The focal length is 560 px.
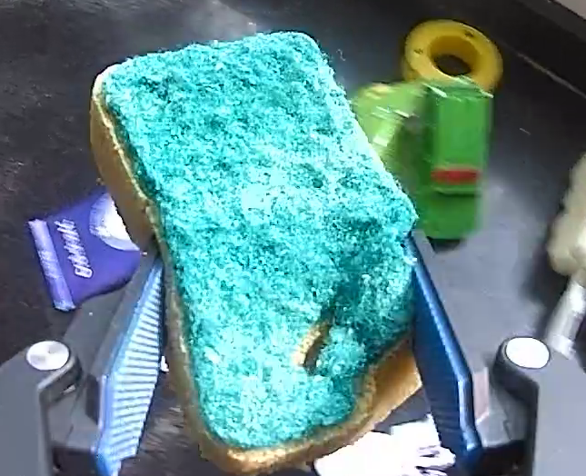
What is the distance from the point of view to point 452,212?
0.269m

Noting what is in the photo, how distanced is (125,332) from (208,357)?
20 mm

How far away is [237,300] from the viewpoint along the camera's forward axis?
10.4 cm

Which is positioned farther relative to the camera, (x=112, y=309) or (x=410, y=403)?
(x=410, y=403)

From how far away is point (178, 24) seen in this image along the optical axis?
34.2 cm

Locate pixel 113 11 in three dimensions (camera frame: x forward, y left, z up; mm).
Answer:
(347, 126, 152)

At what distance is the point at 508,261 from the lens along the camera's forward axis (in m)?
0.283

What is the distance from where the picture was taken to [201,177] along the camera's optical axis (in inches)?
4.35

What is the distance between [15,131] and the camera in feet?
1.016

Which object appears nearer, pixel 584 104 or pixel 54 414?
pixel 54 414

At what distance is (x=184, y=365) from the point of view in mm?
103

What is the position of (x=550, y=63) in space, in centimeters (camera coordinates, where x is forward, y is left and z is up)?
(32.2, -16.9, 10.7)

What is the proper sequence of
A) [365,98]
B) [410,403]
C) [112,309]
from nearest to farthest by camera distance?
[112,309], [410,403], [365,98]

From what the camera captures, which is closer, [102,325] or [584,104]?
[102,325]

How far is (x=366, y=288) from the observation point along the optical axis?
106mm

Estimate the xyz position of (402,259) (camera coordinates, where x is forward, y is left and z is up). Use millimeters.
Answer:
(108, -21, -5)

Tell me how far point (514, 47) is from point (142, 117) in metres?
0.298

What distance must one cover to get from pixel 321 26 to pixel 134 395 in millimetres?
308

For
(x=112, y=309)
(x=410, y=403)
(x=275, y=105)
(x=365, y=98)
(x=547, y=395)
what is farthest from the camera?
(x=365, y=98)

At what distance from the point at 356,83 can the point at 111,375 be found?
0.281m

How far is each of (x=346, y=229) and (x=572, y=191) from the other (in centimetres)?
22.5

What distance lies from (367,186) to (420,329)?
32mm

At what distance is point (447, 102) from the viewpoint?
0.244 metres
